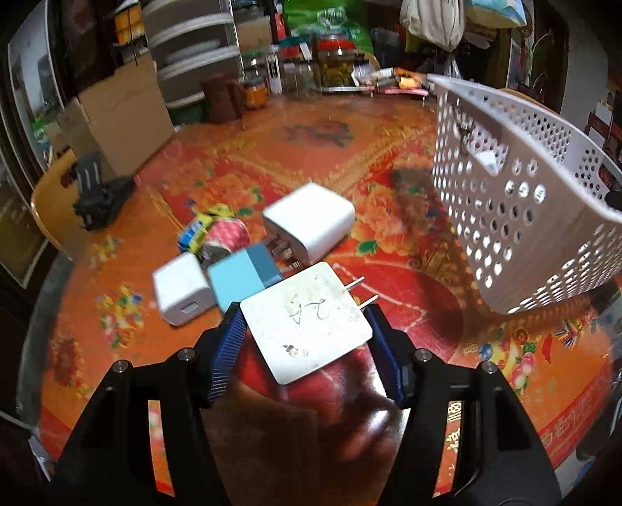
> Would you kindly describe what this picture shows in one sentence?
A black two-fingered gripper reaches over a red and orange floral tabletop with several power adapters in the middle, a white perforated basket on the right, and jars and boxes in the background.
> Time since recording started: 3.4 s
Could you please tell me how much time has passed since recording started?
3.4 seconds have passed since recording started.
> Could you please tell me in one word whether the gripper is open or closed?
Open
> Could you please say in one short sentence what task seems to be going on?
The gripper seems to be handling a white charger with two metal prongs near a group of other adapters.
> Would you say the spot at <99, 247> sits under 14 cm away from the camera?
No
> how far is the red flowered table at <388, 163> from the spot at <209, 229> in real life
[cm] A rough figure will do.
25
